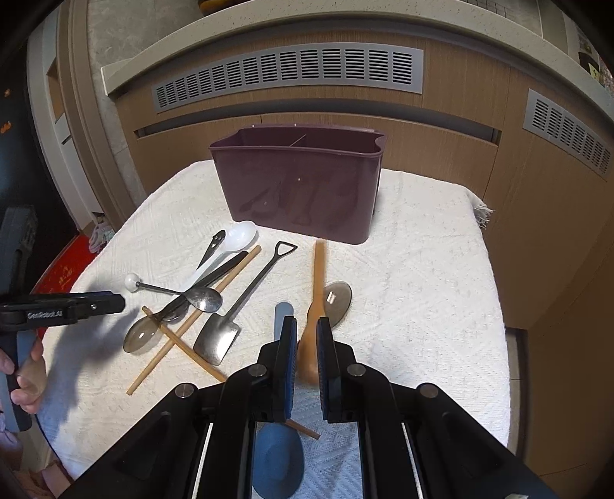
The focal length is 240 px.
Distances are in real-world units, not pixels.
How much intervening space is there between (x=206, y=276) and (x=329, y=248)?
0.439 feet

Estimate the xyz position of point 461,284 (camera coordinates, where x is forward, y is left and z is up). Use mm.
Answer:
(206, -158, -34)

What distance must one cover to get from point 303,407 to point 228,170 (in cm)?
24.2

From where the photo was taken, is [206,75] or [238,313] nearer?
[238,313]

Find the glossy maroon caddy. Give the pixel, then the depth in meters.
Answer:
(300, 192), 0.235 meters

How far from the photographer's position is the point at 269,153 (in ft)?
0.704

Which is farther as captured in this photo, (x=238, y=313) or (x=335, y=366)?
(x=238, y=313)

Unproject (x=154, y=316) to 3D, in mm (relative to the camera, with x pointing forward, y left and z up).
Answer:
(192, 150, -64)

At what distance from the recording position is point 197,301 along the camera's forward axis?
0.208m

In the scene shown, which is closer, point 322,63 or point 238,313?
point 238,313

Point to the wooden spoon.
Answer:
(318, 282)

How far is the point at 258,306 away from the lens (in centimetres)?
20.7

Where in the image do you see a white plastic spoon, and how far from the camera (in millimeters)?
(240, 235), 281 millimeters

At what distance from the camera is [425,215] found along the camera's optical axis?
0.289 metres

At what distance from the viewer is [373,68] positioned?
0.943ft

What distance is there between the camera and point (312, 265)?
0.239m

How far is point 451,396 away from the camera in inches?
5.14

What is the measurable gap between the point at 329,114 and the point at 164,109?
0.409 m

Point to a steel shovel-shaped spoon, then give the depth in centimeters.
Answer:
[219, 340], 18.3 centimeters

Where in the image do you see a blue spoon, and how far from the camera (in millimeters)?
[278, 456], 97 millimeters

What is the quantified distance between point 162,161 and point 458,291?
72.5 centimetres

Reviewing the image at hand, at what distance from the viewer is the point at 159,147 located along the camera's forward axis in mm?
524
